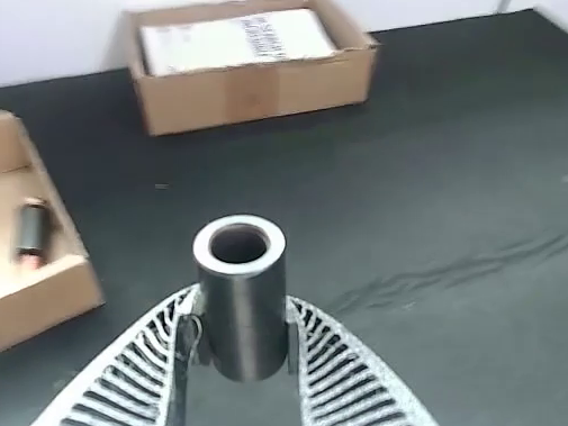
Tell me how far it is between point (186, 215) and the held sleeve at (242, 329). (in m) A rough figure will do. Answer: I'd say 0.24 meters.
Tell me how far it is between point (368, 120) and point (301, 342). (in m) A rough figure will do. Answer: I'd say 0.35 meters.
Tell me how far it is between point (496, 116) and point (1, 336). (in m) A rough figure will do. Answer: I'd say 0.41 meters.
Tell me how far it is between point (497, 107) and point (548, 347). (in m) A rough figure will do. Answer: I'd say 0.24 meters.
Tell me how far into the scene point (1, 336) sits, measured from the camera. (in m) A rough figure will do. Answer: The camera is 0.27 meters from point (1, 336).
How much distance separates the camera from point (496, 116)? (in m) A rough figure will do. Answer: It's about 0.45 meters away.
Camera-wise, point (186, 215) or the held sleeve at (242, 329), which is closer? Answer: Looks like the held sleeve at (242, 329).
